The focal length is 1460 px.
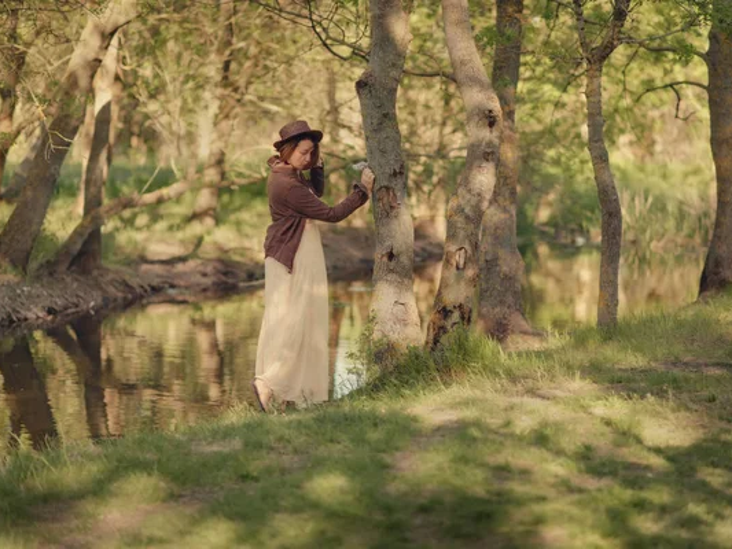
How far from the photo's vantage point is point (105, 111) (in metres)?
25.3

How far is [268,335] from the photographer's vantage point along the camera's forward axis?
1138 centimetres

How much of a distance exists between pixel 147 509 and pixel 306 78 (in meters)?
24.1

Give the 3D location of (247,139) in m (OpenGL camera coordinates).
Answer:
(-3.68, 4.21, -45.39)

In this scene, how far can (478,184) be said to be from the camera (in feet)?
40.1

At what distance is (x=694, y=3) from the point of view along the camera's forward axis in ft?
44.0

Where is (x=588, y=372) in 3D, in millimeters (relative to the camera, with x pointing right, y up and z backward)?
(1713, -756, -11192)

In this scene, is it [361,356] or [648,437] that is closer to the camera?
[648,437]

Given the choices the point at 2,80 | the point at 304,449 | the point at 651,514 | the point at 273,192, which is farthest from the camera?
the point at 2,80

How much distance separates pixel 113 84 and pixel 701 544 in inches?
833

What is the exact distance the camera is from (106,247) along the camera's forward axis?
29251mm

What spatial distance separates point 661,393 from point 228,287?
68.3 feet

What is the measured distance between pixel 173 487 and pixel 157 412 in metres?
6.88

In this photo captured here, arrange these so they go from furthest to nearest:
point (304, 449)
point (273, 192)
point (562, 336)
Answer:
point (562, 336)
point (273, 192)
point (304, 449)

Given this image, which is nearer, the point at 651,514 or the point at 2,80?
the point at 651,514

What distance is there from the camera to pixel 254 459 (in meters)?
8.29

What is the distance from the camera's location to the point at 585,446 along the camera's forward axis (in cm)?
838

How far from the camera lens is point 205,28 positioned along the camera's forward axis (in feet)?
91.2

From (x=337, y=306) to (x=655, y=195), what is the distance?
17449 mm

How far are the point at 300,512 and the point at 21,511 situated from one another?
1.50m

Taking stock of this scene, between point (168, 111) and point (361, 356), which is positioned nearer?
point (361, 356)

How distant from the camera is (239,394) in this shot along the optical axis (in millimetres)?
15775

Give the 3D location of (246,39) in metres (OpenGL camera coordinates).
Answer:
(-2.44, 4.81, -29.73)
